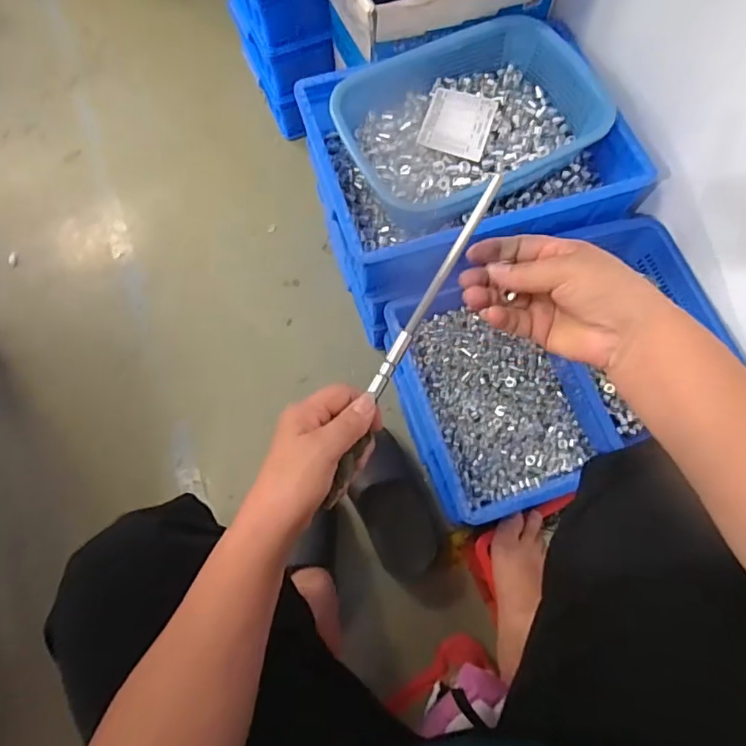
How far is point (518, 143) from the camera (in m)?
0.700
